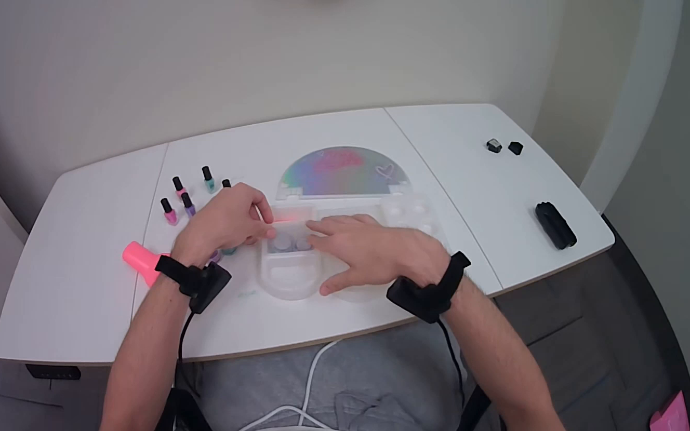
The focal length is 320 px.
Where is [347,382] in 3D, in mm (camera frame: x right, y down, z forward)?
(9, 242, 421)

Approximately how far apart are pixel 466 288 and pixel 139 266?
0.487m

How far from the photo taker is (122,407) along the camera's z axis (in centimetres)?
24.5

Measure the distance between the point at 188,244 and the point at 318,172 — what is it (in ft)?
1.136

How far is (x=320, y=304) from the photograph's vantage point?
0.449 m

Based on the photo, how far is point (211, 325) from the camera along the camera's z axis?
0.432 metres

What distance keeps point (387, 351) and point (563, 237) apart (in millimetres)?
407

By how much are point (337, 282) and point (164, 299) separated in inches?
8.31

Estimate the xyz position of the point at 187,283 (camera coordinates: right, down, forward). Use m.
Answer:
(-0.182, 0.078, 0.333)

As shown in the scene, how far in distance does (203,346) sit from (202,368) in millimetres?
92

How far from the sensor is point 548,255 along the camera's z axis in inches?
20.38

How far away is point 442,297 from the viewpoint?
32.0 centimetres

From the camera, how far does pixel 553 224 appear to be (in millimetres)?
548

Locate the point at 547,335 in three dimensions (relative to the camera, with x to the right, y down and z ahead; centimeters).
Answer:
(90.9, 50.5, 113.2)

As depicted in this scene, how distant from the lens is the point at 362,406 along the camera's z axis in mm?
390

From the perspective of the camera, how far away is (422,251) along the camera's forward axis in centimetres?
33.0

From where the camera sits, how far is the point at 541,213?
570 millimetres

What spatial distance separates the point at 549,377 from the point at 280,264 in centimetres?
110.1
